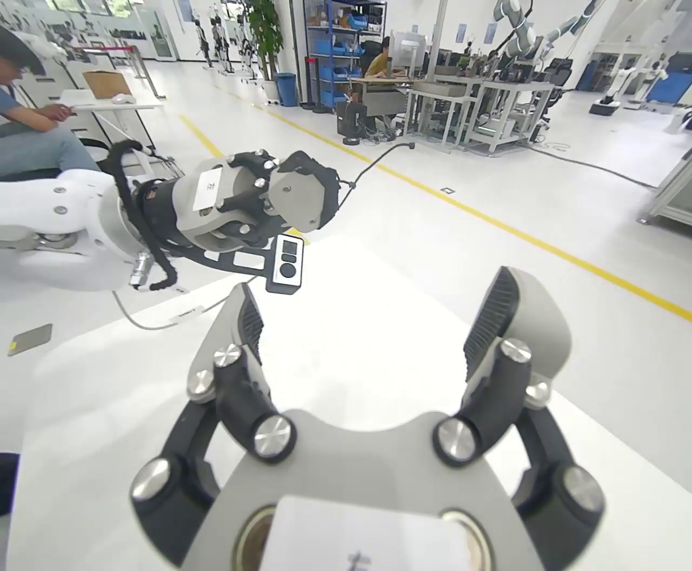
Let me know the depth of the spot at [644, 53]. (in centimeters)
Around 423.0 cm.
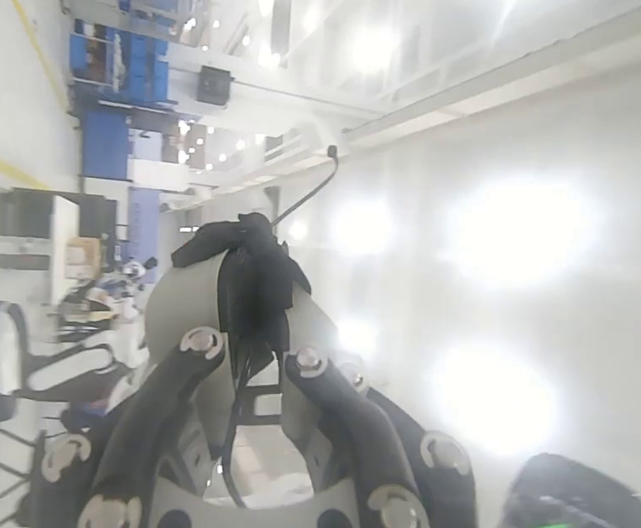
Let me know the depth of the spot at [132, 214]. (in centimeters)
Around 582.9 cm.
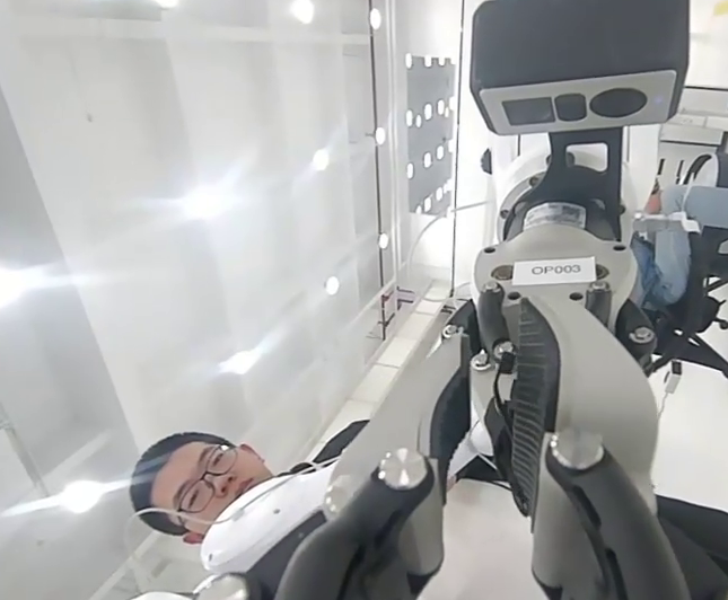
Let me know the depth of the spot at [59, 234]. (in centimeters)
Around 423.7 cm.
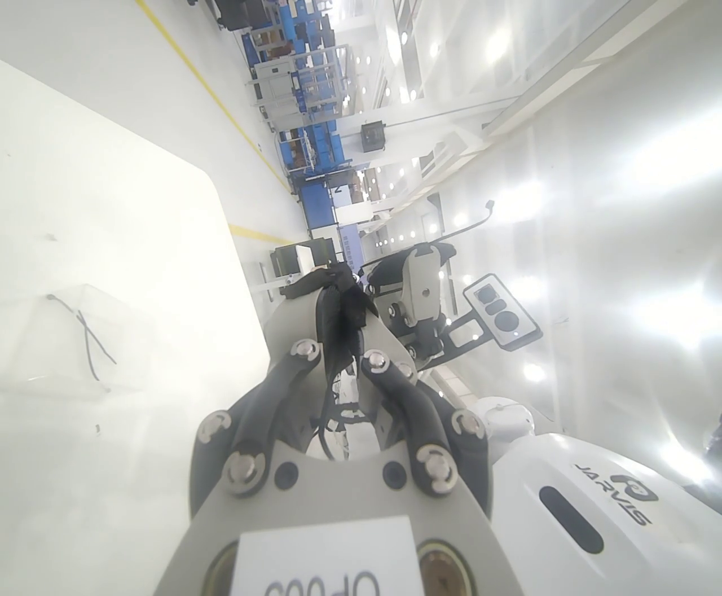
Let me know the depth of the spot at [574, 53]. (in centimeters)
Around 318.2 cm.
